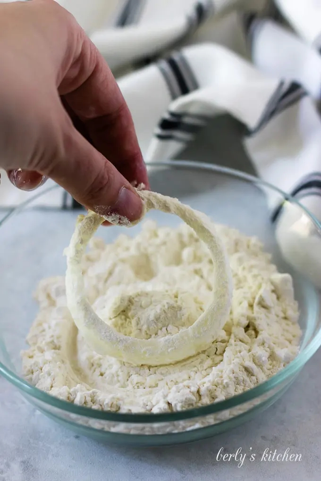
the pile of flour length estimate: 0.14 m.
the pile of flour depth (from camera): 0.39 m.
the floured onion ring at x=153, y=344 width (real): 0.08 m.
